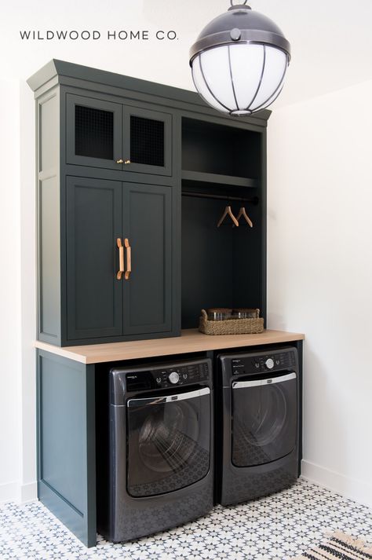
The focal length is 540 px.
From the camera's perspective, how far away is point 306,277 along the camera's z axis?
11.8ft

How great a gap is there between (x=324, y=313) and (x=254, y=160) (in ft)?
4.03

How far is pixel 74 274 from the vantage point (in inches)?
118

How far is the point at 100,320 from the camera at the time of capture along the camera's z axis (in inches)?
122

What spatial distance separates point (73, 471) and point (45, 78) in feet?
7.02

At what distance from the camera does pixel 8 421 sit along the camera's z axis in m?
3.23

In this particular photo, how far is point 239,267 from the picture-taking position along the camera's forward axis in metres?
4.07

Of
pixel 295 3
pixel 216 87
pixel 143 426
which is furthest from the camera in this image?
pixel 143 426

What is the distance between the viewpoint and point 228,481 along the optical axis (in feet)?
10.2

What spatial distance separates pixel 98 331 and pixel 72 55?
1.50 metres

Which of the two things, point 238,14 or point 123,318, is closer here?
point 238,14

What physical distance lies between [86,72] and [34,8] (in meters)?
0.69

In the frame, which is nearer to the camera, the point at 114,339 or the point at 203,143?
the point at 114,339

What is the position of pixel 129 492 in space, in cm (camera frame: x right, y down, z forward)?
(-28, 106, 269)

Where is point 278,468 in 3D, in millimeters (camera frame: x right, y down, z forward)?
(562, 1148, 3293)

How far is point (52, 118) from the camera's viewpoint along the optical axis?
3.02 meters

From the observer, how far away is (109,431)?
2715 millimetres

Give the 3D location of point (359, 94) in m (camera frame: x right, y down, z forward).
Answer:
(1.04, -1.11, 3.23)

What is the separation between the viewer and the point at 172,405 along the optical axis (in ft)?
9.24

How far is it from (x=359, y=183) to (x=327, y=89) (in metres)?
0.63

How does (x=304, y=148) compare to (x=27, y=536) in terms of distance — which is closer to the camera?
(x=27, y=536)

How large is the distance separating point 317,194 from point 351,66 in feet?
2.73

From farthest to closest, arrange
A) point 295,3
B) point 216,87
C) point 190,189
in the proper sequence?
point 190,189
point 295,3
point 216,87
